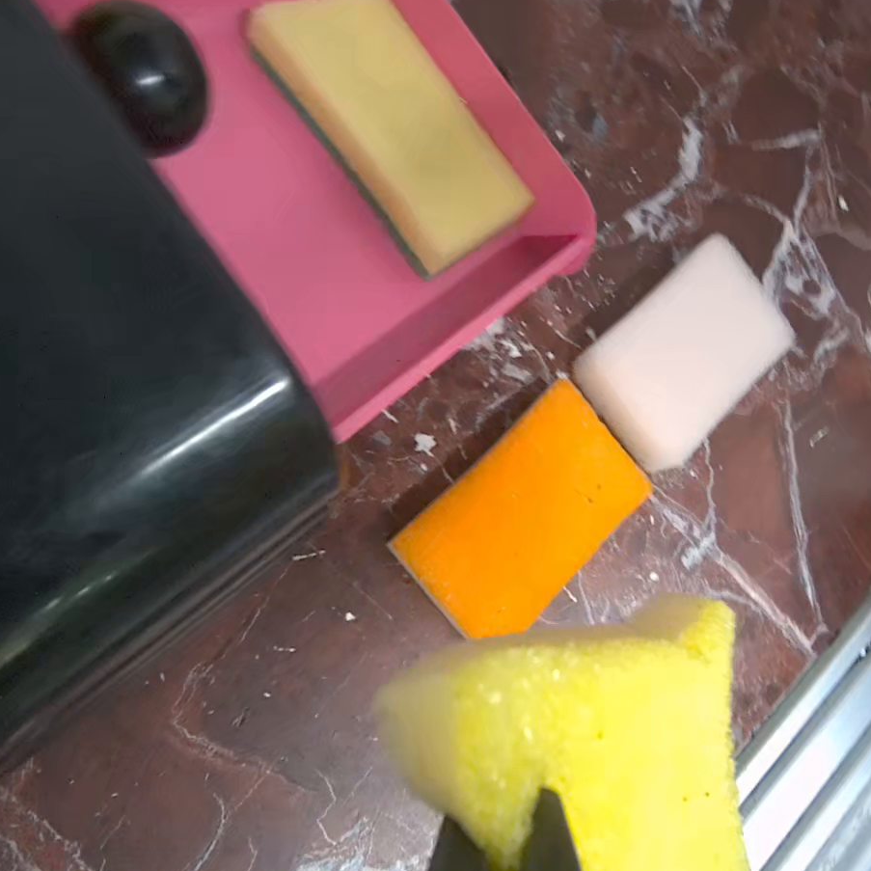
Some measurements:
With view-space z negative in front of the camera, would the orange sponge at (524, 507) or the yellow sponge at (599, 712) have a z of greater magnitude? Answer the yellow sponge at (599, 712) or the orange sponge at (524, 507).
The orange sponge
If the rule is 'grab the orange sponge at (524, 507) unless it is farther from the camera than the yellow sponge at (599, 712)', should the orange sponge at (524, 507) be grabbed?
No
